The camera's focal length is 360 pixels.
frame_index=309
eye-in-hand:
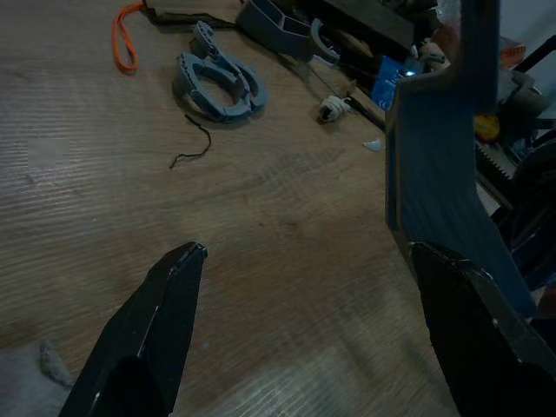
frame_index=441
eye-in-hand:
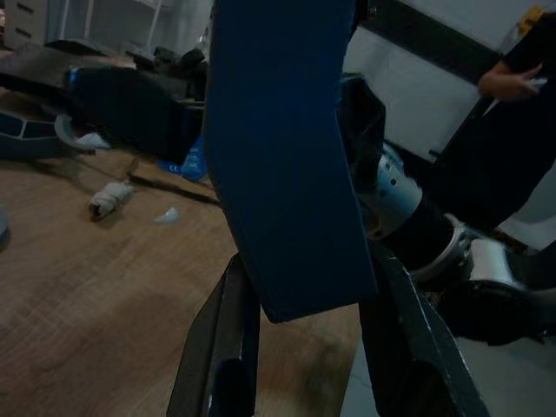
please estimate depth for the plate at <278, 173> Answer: Roughly 0.071 m.
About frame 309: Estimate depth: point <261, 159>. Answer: Roughly 0.319 m.
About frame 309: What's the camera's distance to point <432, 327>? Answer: Roughly 0.092 m.
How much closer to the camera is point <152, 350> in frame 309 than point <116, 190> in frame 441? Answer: 0.327 m.
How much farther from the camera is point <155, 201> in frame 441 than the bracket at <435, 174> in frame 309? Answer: 0.303 m.
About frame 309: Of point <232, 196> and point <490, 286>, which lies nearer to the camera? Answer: Point <490, 286>.
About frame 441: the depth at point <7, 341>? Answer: Roughly 0.232 m.
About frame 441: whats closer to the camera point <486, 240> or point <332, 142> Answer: Point <332, 142>.
